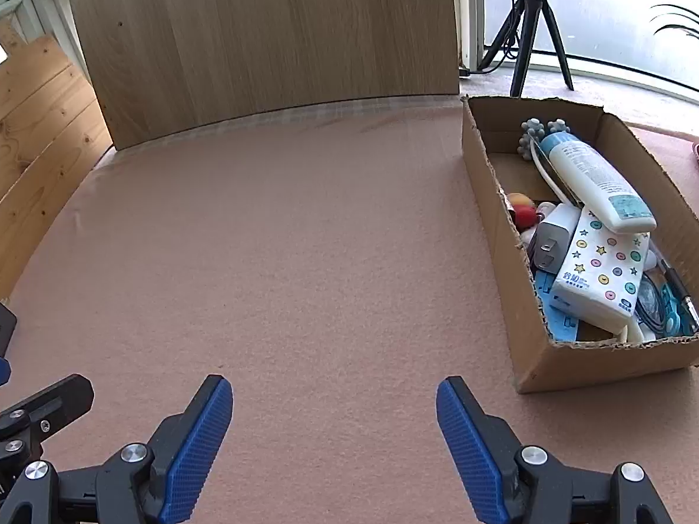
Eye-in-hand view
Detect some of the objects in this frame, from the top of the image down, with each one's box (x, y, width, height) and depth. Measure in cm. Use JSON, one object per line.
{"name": "white plastic bottle", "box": [539, 132, 118, 102], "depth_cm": 18.7}
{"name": "red ball", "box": [512, 205, 26, 26], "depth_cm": 23.3}
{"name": "white tissue pack", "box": [551, 208, 98, 127], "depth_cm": 17.0}

